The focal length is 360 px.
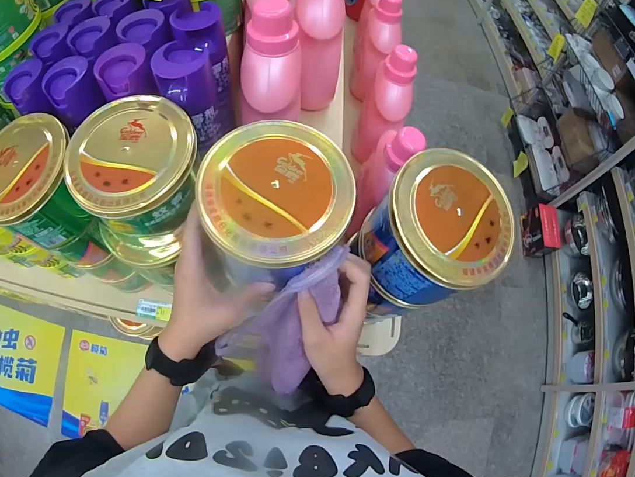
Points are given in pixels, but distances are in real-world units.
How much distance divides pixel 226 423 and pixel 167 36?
1.381 ft

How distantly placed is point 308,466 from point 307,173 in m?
0.246

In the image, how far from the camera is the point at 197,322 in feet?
1.080

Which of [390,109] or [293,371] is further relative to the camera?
[390,109]

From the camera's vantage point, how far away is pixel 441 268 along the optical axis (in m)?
0.303

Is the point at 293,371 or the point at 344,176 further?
the point at 293,371

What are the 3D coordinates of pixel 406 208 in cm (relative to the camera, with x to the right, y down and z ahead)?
(8.1, -2.7, 31.7)

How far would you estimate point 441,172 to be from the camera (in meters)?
0.334

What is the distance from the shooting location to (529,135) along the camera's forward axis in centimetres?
185.4

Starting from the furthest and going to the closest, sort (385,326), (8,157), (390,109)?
(385,326)
(390,109)
(8,157)

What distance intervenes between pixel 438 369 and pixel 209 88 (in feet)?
4.870

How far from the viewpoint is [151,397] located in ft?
1.036

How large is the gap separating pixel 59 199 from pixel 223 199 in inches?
9.11

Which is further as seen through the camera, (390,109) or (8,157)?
(390,109)

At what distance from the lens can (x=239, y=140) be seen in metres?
0.314

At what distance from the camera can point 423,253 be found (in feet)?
1.001

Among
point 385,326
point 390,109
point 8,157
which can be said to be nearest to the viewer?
point 8,157

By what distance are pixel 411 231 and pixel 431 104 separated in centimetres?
188.1

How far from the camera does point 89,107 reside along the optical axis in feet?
1.051

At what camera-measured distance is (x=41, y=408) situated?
1.103 metres

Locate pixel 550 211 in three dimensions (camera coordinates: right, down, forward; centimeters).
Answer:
(126.2, -13.5, 162.2)

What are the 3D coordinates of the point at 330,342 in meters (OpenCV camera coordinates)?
(0.014, 0.101, 0.340)

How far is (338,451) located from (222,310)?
6.86 inches
